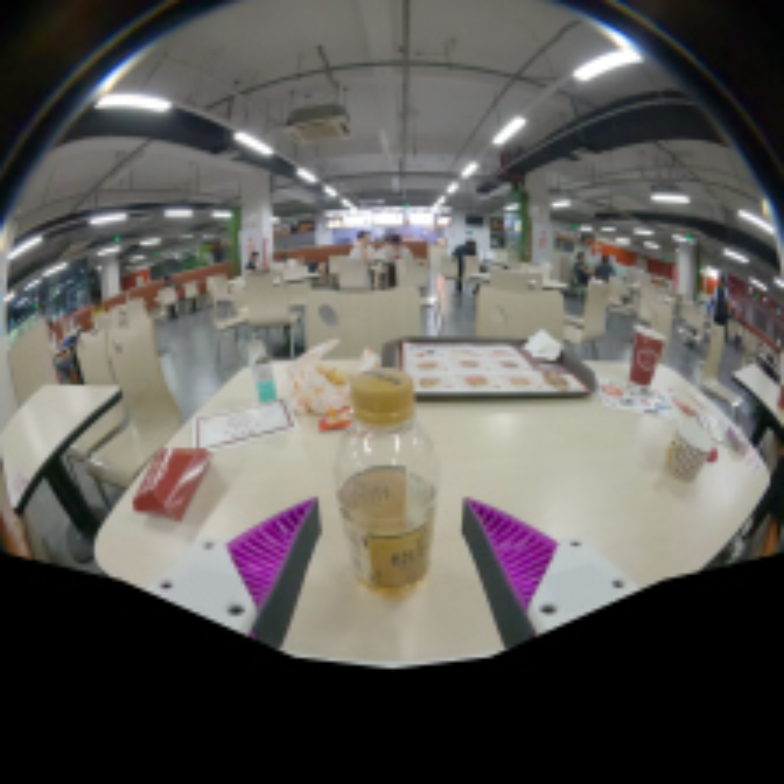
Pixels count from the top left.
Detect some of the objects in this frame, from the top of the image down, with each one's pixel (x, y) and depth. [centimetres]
- beige chair: [351, 274], 367.0 cm
- beige chair: [498, 278], 169.8 cm
- beige chair: [190, 292], 518.6 cm
- beige chair: [267, 302], 225.6 cm
- beige chair: [498, 313], 86.3 cm
- beige chair: [376, 320], 88.1 cm
- beige chair: [593, 327], 174.1 cm
- red paper cup: [649, 348], 48.7 cm
- crumpled white napkin: [544, 348], 65.0 cm
- small teal bottle: [260, 369], 47.3 cm
- crumpled food wrapper: [316, 386], 45.5 cm
- plastic bottle: [386, 463], 13.9 cm
- red food box: [173, 477], 27.1 cm

